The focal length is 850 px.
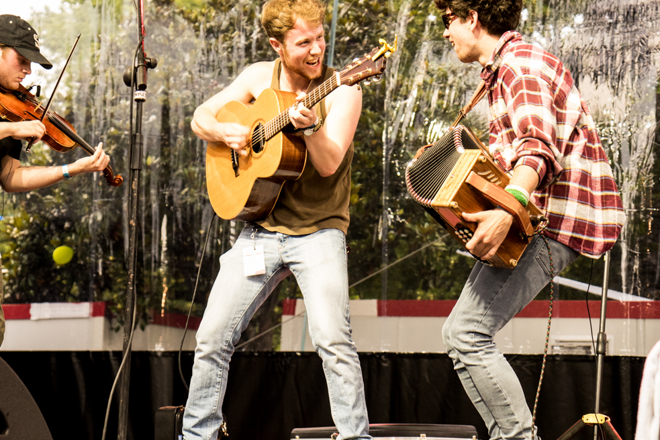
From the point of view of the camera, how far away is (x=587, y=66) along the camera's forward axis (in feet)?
20.7

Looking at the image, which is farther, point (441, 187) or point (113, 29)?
point (113, 29)

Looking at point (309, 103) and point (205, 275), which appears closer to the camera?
point (309, 103)

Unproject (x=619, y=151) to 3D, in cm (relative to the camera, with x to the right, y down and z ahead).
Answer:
(206, -49, 618)

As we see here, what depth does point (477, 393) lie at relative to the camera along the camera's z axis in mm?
3073

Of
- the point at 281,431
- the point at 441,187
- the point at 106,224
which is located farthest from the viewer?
the point at 106,224

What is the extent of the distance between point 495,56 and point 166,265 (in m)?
4.15

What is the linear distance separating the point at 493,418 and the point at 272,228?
109 cm

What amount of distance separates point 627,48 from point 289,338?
3298 mm

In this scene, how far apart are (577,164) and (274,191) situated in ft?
3.74

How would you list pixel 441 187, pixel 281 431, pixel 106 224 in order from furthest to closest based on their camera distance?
pixel 106 224
pixel 281 431
pixel 441 187

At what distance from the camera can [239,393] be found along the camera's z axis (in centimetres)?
585

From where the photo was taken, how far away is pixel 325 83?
10.5ft

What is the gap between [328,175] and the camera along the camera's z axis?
3328 millimetres

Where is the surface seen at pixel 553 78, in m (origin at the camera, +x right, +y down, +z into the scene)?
(0.77, -0.49, 2.97)

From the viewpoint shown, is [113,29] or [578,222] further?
[113,29]

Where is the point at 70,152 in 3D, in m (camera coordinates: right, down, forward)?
(-2.20, -0.57, 7.06)

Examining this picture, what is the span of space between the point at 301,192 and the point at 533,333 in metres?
3.29

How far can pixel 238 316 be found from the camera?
11.0ft

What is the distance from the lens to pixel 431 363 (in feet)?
18.3

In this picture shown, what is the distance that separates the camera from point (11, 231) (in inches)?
280

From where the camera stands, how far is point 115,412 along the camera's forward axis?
595 cm

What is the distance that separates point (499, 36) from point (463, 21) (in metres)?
0.15
